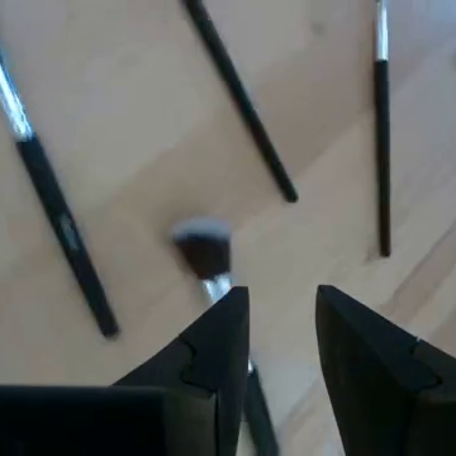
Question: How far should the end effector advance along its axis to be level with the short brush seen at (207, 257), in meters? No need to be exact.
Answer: 0.07

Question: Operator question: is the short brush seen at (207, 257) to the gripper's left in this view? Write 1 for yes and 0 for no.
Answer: 1

